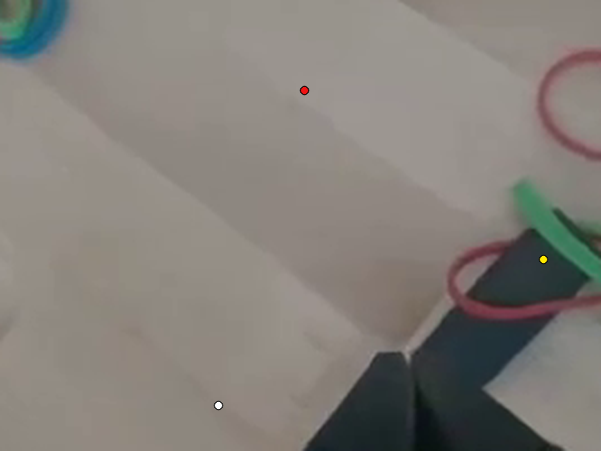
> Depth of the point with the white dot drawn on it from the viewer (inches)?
9.3 inches, roughly.
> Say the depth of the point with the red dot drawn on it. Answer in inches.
9.7 inches from the camera.
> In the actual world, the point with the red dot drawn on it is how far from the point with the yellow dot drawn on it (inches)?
Around 3.8 inches, point to point.
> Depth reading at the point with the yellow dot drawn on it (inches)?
The camera is 8.1 inches from the point with the yellow dot drawn on it.
